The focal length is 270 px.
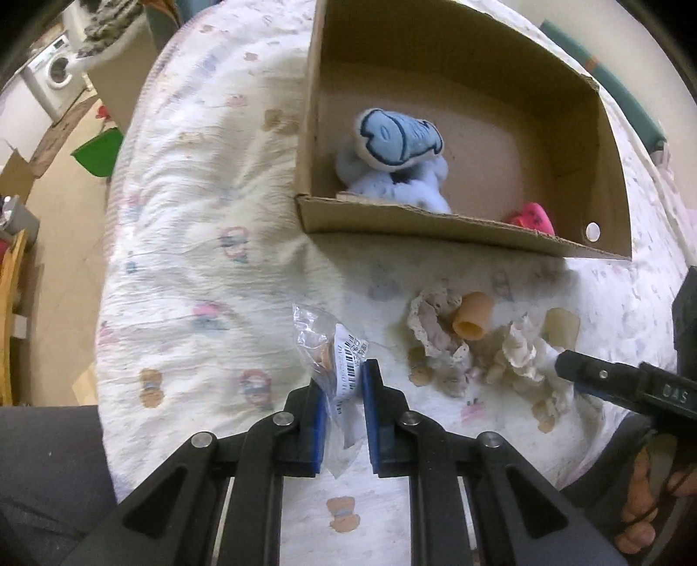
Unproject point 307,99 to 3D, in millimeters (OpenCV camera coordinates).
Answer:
(-16, -85, 92)

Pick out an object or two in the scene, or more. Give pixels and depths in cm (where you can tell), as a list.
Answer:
- orange tube (470, 315): 15.0 cm
- pink toy (534, 217): 18.4 cm
- cardboard box (435, 227)
- blue plush (398, 140): 14.3 cm
- clear plastic bag (331, 348)
- white ruffled sock (522, 353): 14.9 cm

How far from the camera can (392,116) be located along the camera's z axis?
0.142 meters

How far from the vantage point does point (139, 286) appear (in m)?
0.148

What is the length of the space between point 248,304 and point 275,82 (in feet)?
0.791

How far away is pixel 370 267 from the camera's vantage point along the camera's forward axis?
17.7 cm

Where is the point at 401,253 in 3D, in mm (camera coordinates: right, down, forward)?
(39, -30, 183)

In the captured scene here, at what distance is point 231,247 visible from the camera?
161 millimetres

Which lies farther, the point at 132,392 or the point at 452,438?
the point at 132,392

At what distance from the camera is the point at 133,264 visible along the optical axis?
0.485ft

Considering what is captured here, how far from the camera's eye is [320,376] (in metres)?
0.102

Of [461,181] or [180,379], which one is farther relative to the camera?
[461,181]

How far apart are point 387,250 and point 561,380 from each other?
0.168 metres

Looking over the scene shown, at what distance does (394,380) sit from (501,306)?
10.7 cm

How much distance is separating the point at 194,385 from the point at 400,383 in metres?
0.136

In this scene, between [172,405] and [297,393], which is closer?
[297,393]

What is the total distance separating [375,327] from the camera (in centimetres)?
17.0

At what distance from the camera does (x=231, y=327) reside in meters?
0.158
